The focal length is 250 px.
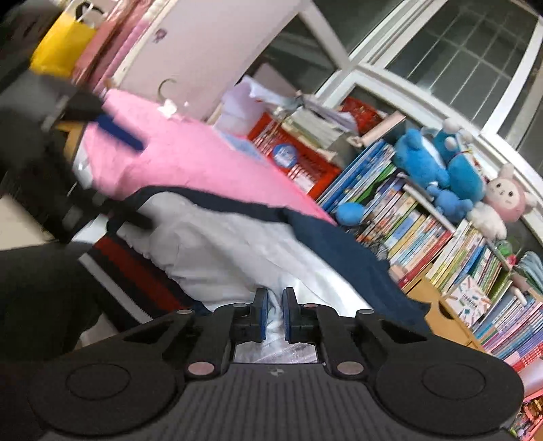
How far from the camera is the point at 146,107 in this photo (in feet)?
1.513

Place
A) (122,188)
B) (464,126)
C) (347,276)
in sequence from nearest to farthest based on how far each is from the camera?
(122,188) < (347,276) < (464,126)

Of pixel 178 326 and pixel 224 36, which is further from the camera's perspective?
pixel 224 36

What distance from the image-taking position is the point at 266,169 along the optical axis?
715 millimetres

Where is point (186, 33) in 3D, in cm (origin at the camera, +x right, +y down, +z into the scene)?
(-23.1, -50.8, 46.7)

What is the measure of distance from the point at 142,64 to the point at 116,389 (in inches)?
26.81

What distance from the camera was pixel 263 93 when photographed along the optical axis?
702 millimetres

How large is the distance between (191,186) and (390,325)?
30.3 centimetres

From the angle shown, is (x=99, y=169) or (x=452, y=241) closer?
(x=99, y=169)

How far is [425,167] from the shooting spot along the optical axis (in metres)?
0.608

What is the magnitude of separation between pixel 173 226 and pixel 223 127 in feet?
2.344

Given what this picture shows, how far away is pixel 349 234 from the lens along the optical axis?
0.537 meters

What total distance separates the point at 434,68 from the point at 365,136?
641 millimetres

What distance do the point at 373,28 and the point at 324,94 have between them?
431 mm

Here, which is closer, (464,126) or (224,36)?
(224,36)

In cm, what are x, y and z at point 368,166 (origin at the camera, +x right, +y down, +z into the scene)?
(25.9, -18.9, 67.4)

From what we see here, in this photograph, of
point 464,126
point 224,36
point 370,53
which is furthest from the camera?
point 370,53

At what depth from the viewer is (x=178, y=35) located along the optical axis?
46.1 cm

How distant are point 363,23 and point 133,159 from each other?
1087mm

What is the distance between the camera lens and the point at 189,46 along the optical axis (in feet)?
1.640

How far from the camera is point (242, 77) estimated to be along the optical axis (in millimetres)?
688

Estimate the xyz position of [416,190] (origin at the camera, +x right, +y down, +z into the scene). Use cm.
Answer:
(39.1, -12.1, 63.2)

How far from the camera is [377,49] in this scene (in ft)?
2.710
